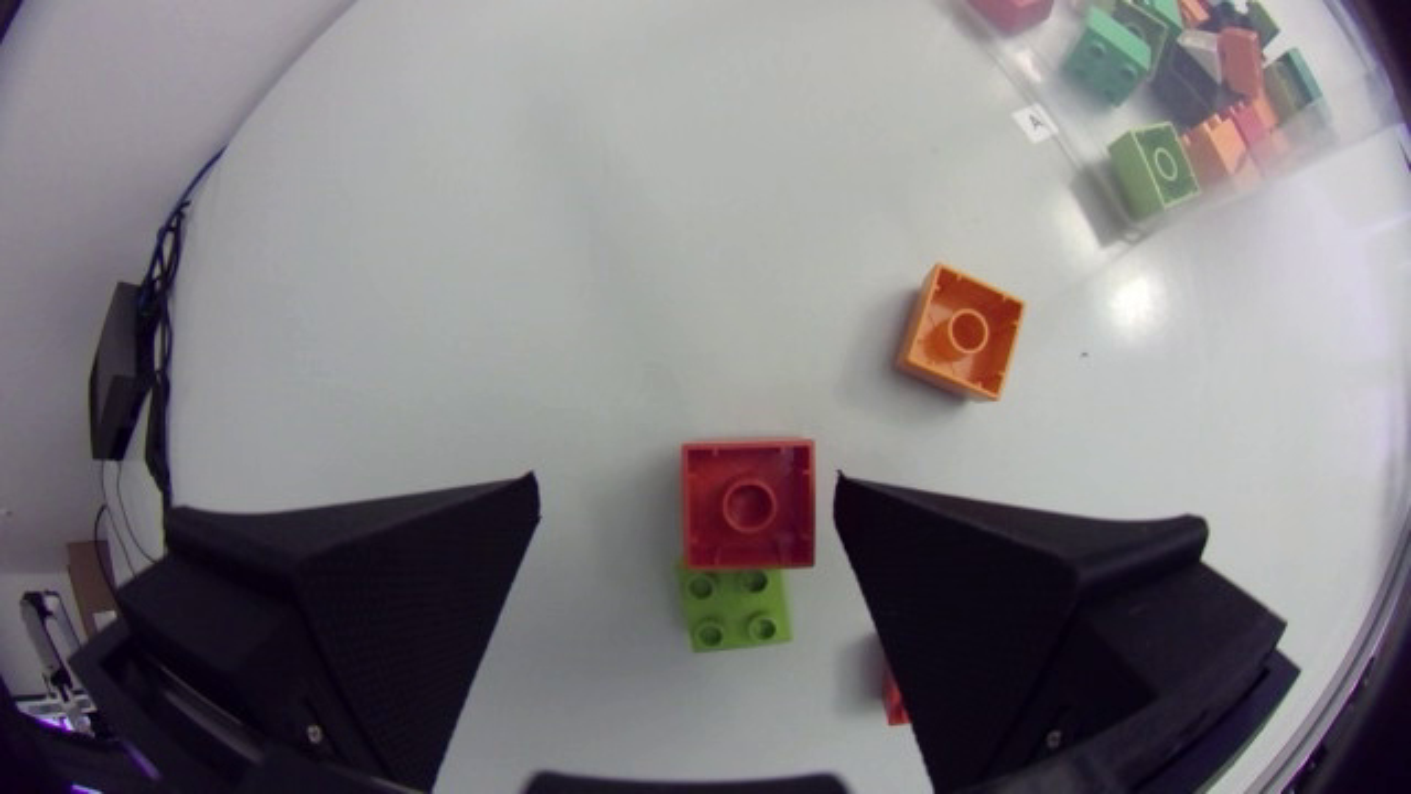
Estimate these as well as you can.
**If this picture were rotated 90 degrees counterclockwise, which of the orange brick at (x=962, y=329) or the red duplo brick at (x=746, y=477) would be further left?**
The orange brick.

**Reading this photo left to right like a line of text, which comes first, the red duplo brick at (x=746, y=477) or the orange brick at (x=962, y=329)?**
The red duplo brick.

**Suppose the red duplo brick at (x=746, y=477) gets carried past the orange brick at (x=962, y=329) to its far side. Would it go left or right across the image?**
Right.

